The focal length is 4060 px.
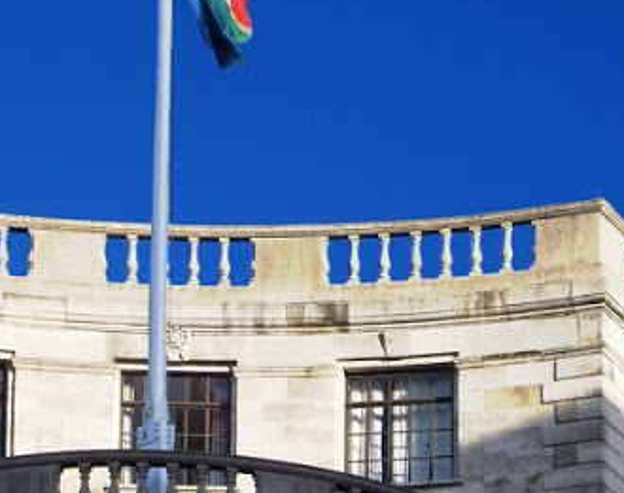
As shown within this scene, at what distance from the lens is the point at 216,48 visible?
175 ft

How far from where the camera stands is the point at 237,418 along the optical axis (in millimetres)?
55431

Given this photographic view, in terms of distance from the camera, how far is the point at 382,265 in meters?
56.4

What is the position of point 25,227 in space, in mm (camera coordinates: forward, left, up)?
(56147, 3970, 263)

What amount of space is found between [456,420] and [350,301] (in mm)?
2306

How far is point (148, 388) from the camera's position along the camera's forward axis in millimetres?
50568

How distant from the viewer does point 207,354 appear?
55809 millimetres

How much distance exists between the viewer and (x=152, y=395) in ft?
163

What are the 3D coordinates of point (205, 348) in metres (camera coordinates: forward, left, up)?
(55.87, 1.47, -1.41)

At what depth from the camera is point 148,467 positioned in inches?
1870

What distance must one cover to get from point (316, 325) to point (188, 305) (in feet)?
5.93

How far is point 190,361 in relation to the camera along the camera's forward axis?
55770 mm

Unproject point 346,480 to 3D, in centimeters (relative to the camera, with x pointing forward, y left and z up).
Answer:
(4768, -41, -276)

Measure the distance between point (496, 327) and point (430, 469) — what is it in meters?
2.15

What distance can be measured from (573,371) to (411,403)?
2351mm

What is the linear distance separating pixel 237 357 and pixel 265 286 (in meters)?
1.17

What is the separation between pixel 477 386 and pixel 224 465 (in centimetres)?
861

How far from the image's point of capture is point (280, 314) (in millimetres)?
55937
